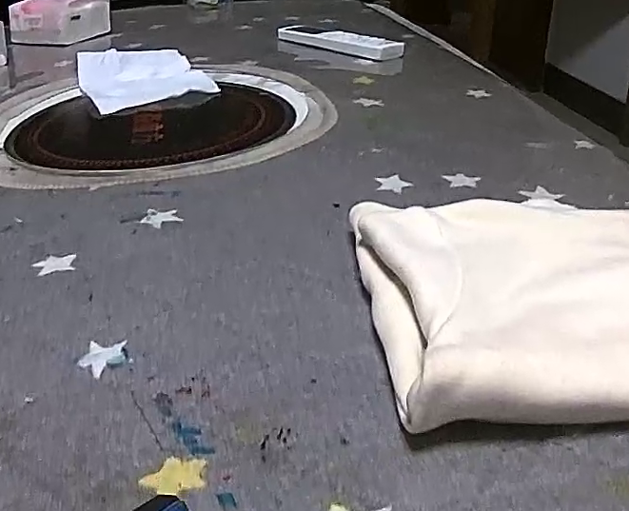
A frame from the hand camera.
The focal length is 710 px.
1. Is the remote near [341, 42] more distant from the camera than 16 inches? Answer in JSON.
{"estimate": true}
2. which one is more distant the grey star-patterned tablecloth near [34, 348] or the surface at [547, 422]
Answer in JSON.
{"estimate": "grey star-patterned tablecloth near [34, 348]"}
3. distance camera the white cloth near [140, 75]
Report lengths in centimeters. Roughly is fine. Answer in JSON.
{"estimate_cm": 66}
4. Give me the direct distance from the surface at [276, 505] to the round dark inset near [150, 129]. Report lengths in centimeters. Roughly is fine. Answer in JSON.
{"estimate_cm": 39}
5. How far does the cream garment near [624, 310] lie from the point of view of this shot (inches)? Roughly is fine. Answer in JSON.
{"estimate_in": 11}
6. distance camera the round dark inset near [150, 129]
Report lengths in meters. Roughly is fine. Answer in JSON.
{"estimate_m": 0.54}
